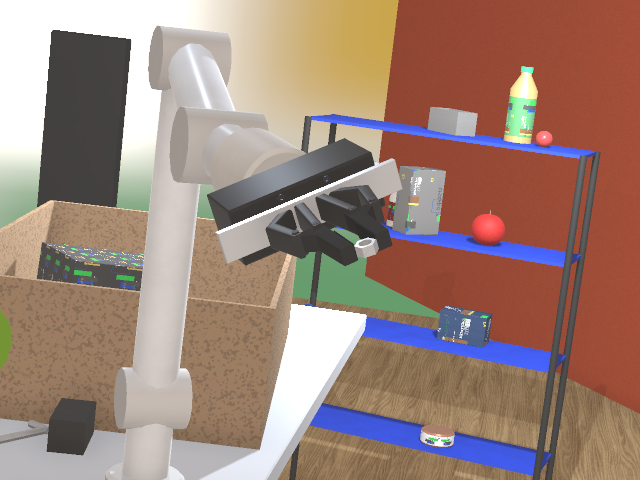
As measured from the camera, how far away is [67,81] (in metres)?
4.505

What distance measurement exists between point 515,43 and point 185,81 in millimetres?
4777

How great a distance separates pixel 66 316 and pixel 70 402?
9.9cm

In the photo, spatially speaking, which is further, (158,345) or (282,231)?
(158,345)

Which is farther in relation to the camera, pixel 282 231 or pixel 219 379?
pixel 219 379

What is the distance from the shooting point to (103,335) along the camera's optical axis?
1.570m

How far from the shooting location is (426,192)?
338.0cm

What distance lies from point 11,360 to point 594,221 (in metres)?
3.944

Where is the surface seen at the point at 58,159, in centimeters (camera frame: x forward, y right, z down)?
(454.9, -87.9, -27.1)

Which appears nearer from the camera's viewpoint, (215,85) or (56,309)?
(215,85)

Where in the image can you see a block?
[71,426]

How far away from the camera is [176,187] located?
4.215ft

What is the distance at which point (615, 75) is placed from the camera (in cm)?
516.3

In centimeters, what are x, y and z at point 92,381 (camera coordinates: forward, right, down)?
(158.0, -26.6, 16.5)

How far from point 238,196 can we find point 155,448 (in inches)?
19.53

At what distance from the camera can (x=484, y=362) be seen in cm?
546.5

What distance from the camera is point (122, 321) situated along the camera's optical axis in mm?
1567

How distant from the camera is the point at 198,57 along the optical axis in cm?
122.0
